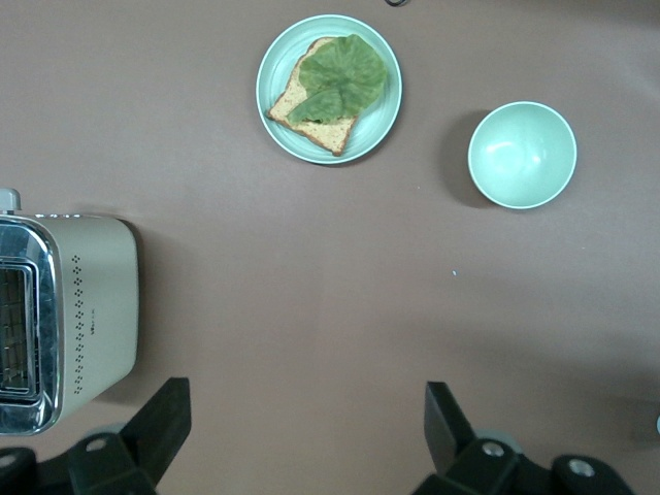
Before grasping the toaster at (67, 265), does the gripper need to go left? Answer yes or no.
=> Yes.
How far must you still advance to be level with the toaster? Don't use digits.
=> Two hundred eighty-eight millimetres.
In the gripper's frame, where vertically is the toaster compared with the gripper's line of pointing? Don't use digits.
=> Up twenty-two millimetres.
